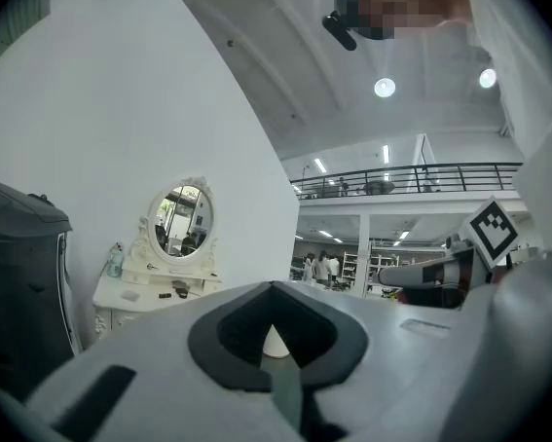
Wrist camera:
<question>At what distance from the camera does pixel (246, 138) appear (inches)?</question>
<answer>59.7</answer>
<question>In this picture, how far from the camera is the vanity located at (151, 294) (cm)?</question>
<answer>62.5</answer>
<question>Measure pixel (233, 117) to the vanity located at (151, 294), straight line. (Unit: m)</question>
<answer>1.719</answer>
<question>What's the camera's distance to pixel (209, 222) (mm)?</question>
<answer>1238</answer>
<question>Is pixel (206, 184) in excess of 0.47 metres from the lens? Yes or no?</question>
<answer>Yes</answer>
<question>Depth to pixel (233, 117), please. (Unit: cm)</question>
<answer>133.4</answer>
